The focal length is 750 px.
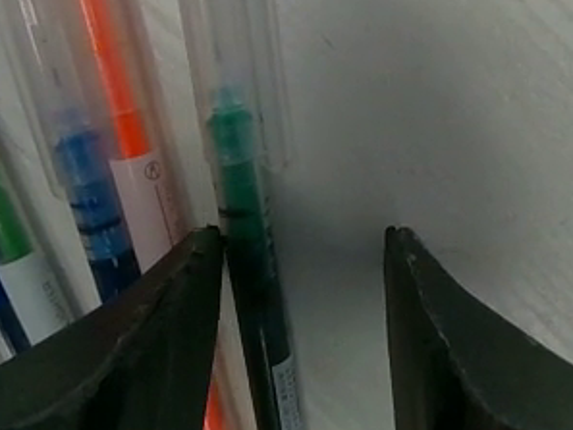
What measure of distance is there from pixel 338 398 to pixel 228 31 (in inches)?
3.20

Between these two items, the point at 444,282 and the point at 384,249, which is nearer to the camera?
the point at 444,282

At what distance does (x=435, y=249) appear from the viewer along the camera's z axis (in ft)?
0.490

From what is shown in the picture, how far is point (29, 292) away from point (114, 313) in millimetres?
64

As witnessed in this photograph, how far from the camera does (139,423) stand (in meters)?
0.087

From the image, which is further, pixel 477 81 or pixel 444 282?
pixel 477 81

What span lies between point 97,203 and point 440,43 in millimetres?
73

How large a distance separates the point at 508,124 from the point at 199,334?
0.067 m

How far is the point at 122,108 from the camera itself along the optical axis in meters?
0.146

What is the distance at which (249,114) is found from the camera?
145 mm

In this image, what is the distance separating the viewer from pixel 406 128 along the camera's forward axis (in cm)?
14.1

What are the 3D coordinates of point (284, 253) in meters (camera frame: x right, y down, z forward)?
(0.000, 0.008, 0.156)

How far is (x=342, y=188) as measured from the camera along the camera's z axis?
0.148 m

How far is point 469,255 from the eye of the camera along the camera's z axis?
0.487ft

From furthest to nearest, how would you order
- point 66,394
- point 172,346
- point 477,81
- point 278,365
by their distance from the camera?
point 278,365, point 477,81, point 172,346, point 66,394

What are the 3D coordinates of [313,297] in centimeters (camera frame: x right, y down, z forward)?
(0.6, 1.7, 15.8)

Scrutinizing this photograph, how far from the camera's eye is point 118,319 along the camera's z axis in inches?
4.03

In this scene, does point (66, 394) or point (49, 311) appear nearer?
point (66, 394)

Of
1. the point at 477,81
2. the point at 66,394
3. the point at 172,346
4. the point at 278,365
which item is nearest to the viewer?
the point at 66,394

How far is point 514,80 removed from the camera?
0.134 meters

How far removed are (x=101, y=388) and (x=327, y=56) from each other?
79 mm

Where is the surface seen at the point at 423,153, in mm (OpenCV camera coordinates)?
(26, -12, 142)
